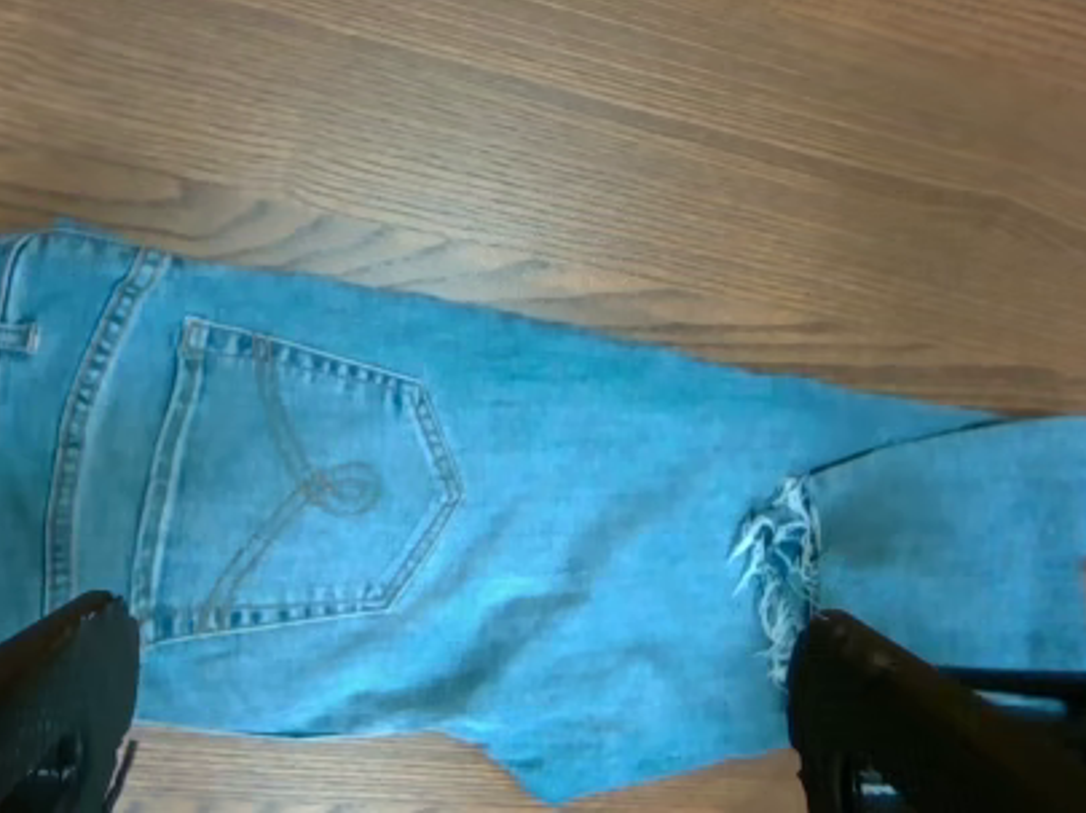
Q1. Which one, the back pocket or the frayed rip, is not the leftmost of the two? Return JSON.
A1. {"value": "the frayed rip"}

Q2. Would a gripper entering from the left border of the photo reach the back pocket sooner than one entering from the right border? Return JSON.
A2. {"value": "yes"}

